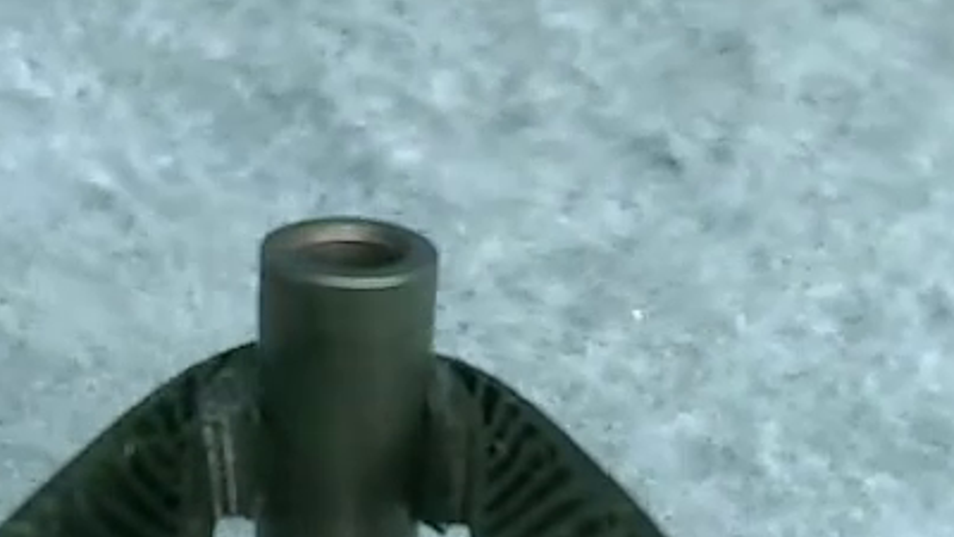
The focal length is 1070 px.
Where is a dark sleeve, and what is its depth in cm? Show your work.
Location: (344, 323)
Endpoints: (258, 399), (425, 402)
Size in pixels = sqrt((425 - 258)^2 + (402 - 399)^2) = 167 px
Actual size: about 1.7 cm
Depth = focal length * actual size / size in pixels = 1070 * 1.7 / 167 = 10.9 cm
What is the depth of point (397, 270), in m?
0.11
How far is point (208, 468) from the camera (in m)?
0.11
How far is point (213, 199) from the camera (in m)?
0.15
